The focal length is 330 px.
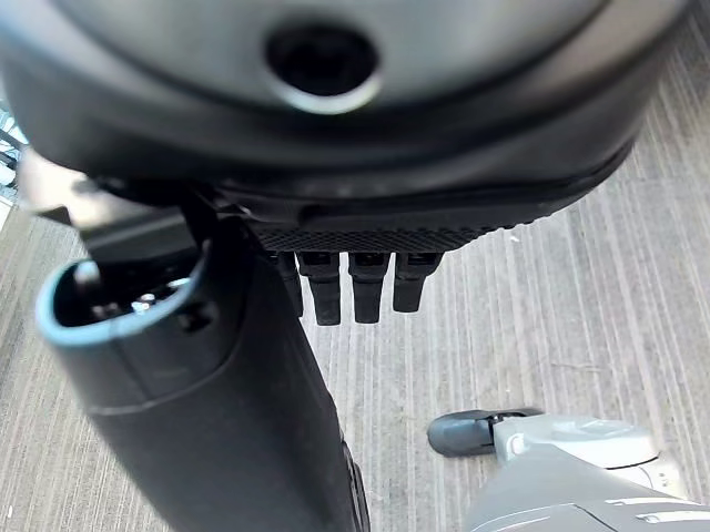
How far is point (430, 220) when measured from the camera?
2.64 inches

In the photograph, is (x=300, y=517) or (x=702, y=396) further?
(x=702, y=396)

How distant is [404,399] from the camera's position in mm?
627

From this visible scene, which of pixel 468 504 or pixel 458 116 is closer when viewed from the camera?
pixel 458 116

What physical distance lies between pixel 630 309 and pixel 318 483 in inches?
26.32

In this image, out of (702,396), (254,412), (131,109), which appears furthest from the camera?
(702,396)

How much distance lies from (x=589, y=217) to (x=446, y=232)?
2.267 feet

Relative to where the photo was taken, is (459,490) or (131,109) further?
(459,490)

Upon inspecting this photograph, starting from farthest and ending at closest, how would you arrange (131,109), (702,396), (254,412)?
(702,396) > (254,412) > (131,109)

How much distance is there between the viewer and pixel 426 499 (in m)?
0.57

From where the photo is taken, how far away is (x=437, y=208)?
0.06 m

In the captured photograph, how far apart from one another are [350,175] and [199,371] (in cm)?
4.0

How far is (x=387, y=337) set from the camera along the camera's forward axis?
26.45 inches

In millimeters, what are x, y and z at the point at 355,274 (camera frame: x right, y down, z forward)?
(0, -1, 151)

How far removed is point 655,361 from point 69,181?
2.366 ft

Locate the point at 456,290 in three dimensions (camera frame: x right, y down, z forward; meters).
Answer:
(0.200, 0.027, 0.655)

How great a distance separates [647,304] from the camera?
0.56 meters

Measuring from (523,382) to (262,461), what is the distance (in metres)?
0.61

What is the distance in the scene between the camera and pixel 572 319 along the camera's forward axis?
579 millimetres

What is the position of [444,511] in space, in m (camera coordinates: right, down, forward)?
(0.149, 0.389, 0.556)

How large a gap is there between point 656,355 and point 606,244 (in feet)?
0.65

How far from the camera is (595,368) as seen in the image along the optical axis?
1.806 ft

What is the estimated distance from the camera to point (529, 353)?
1.918 ft
